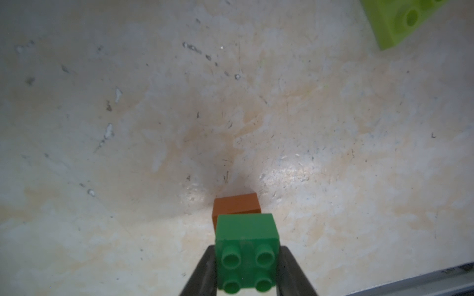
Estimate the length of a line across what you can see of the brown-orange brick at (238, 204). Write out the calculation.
Actual span ≈ 3.2 cm
Edge pixels: (212, 216), (257, 197)
Apparent span = √((257 − 212)² + (216 − 197)²) = 49 px
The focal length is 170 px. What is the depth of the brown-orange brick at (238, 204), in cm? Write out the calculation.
Distance from the camera = focal length × actual span ÷ apparent span = 170 × 3.2 ÷ 49 = 11.1 cm
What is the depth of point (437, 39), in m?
0.097
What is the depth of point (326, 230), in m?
0.134
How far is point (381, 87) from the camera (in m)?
0.103
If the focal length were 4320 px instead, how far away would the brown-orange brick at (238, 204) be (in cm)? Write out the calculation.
Distance from the camera = focal length × actual span ÷ apparent span = 4320 × 3.2 ÷ 49 = 282.1 cm
